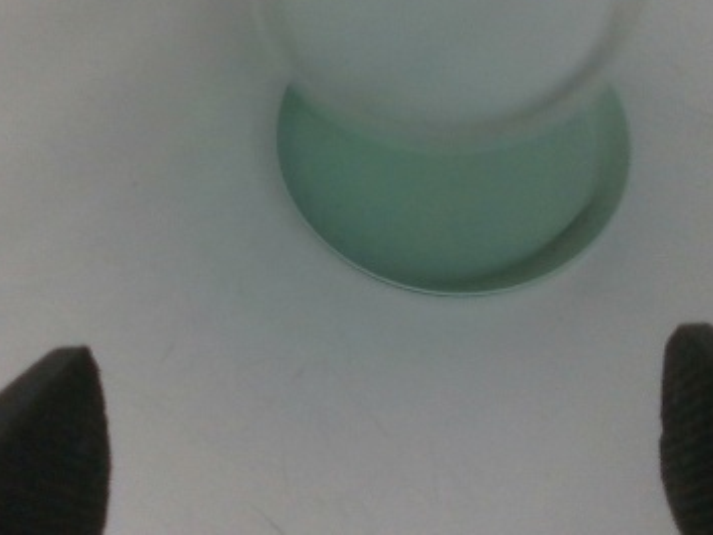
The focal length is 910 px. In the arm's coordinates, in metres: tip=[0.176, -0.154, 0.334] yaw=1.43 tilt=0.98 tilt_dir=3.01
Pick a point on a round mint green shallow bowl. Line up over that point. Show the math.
Round mint green shallow bowl: at (455, 212)
Spot straight below the gripper: below the picture
Gap right in the picture ≈ 0.035 m
Gap up in the picture ≈ 0.207 m
Picture right, in the arm's axes = (cos(yaw), sin(yaw)) = (cos(1.43), sin(1.43)) = (0.140, 0.990)
Picture up, in the arm's axes = (-sin(yaw), cos(yaw)) = (-0.990, 0.140)
Move = gap right × picture right + gap up × picture up = 0.035 × (0.140, 0.990) + 0.207 × (-0.990, 0.140) = (-0.200, 0.064) m
Goal = tip + move = (0.176, -0.154) + (-0.200, 0.064) = (-0.024, -0.090) m
Length of the move = √((-0.200)² + 0.064²) = 0.210 m
Already lined up (within 0.02 m)? 0.210 ≥ 0.02, so no
